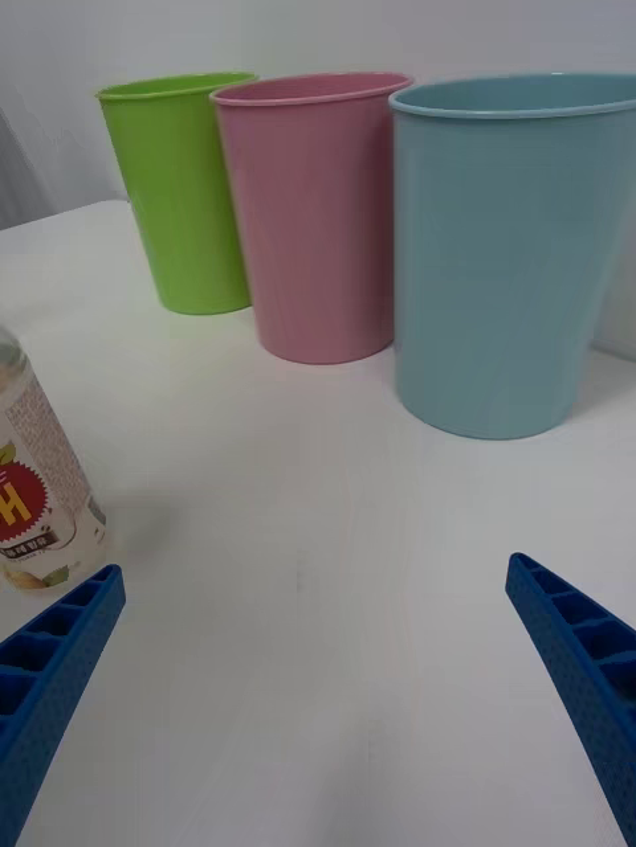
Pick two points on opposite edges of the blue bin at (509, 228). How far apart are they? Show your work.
Physical size ≈ 25.9 cm
Opposite edges: (512, 76), (520, 435)
Size in pixels = √((520 - 512)² + (435 - 76)²) = 359 px
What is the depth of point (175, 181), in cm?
51.0
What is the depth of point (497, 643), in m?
0.27
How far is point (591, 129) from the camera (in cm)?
25.7
